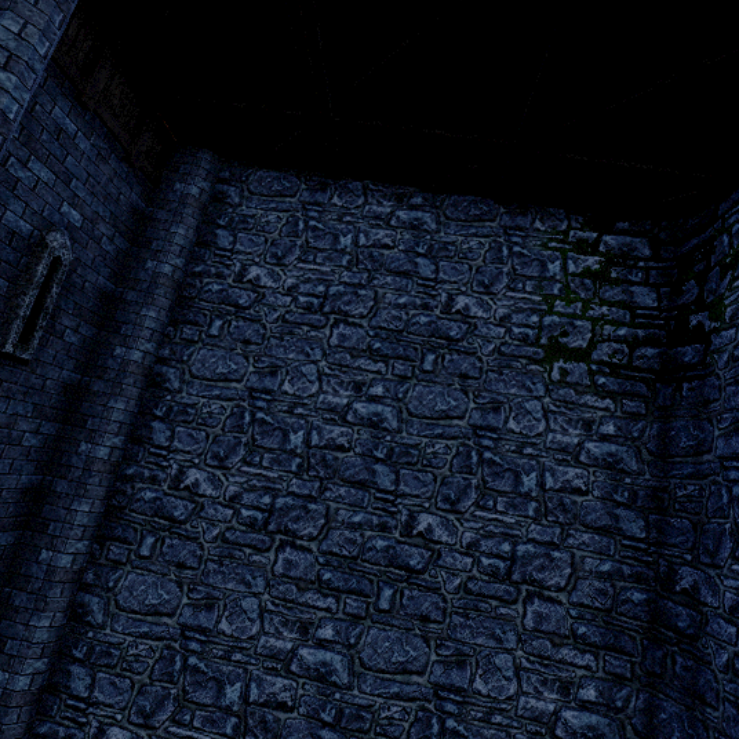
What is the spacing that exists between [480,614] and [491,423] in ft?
8.60

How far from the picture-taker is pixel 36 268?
558 centimetres

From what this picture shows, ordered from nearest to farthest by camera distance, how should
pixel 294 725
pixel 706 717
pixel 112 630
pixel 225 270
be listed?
pixel 706 717 < pixel 294 725 < pixel 112 630 < pixel 225 270

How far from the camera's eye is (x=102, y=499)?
6.50 metres

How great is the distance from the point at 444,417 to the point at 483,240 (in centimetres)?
310

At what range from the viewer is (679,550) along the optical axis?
226 inches

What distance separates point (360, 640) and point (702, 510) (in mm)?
4784

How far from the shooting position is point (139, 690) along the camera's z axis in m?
6.00

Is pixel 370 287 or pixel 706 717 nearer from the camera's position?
pixel 706 717

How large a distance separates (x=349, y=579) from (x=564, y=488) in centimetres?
335

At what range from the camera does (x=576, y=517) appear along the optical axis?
6.27m

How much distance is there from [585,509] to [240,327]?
5944 mm

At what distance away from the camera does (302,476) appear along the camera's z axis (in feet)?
21.7

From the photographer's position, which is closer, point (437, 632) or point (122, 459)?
point (437, 632)

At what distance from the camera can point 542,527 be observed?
20.5 ft

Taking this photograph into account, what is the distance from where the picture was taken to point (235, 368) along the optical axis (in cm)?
708

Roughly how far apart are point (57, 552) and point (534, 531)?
667 cm

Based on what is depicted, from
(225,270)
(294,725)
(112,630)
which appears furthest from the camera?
(225,270)

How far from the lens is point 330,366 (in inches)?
276

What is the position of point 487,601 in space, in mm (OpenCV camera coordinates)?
(1623, 3190, 6053)

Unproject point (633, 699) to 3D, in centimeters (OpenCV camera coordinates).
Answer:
(337, 422, 560)

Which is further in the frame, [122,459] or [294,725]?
[122,459]

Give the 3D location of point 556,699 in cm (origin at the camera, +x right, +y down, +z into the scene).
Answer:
(243, 430, 572)
